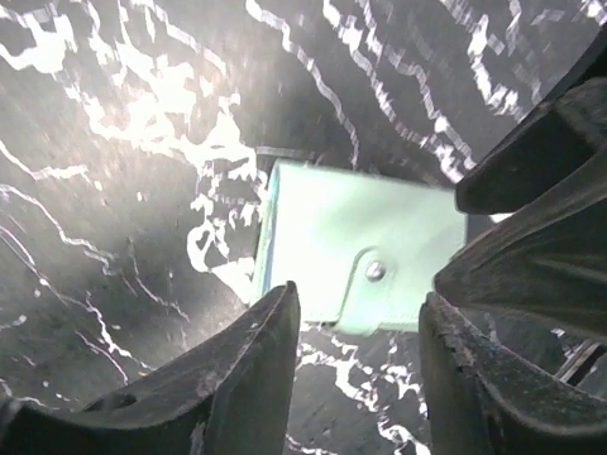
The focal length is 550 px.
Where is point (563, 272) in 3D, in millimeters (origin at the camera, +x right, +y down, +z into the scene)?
(76, 13, 152)

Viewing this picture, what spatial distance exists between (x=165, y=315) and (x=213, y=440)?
20.4cm

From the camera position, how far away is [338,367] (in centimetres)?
29.2

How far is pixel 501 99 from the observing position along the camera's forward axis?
320 mm

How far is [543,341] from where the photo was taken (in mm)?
333

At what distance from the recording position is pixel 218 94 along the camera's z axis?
10.65 inches

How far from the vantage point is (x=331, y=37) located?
11.31 inches

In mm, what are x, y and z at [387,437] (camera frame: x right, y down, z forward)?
(48, 118, 301)

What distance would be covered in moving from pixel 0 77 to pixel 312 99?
138mm

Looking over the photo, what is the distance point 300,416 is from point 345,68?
0.605 ft

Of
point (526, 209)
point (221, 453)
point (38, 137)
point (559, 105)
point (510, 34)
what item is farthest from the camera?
point (510, 34)

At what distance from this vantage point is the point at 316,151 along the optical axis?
0.938ft

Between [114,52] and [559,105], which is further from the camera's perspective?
[114,52]

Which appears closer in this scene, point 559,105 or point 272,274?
point 559,105

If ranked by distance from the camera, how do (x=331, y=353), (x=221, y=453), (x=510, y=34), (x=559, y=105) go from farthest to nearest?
1. (x=510, y=34)
2. (x=331, y=353)
3. (x=559, y=105)
4. (x=221, y=453)

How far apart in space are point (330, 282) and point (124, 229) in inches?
3.89

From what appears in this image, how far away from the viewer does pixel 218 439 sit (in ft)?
0.233

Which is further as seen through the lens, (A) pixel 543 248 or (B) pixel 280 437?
(A) pixel 543 248

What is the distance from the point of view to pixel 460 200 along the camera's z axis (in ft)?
0.698

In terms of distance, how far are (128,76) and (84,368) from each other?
133 mm

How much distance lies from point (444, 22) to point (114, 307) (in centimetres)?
23.2

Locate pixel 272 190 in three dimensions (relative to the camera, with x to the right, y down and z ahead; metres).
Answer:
(-0.014, -0.018, 0.273)

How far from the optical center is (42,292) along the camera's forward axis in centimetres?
25.0
